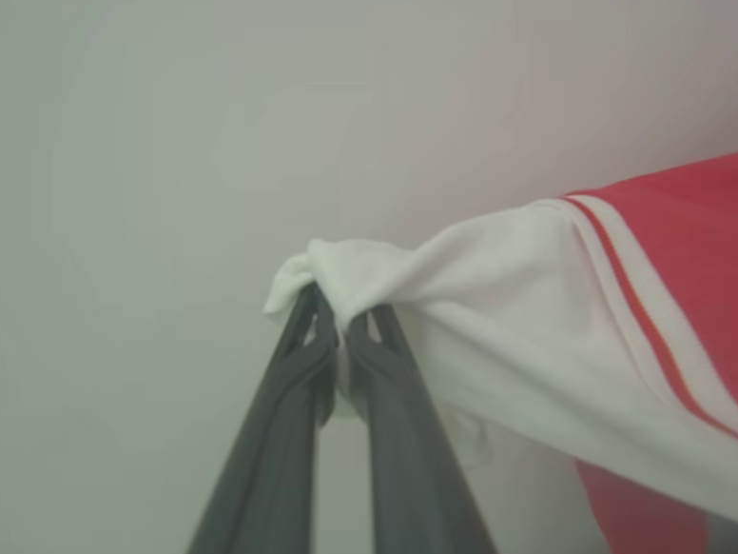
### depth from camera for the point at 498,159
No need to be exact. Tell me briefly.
Roughly 308 millimetres.

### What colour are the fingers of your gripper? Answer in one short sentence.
The gripper fingers are dark grey.

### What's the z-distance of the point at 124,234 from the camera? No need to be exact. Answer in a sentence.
Its depth is about 279 millimetres.

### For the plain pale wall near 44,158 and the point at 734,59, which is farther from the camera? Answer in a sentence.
It's the point at 734,59.

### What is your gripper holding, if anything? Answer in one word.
Fabric

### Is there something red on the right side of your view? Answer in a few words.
Yes, there is.

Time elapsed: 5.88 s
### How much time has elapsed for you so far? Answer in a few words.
5.88 seconds

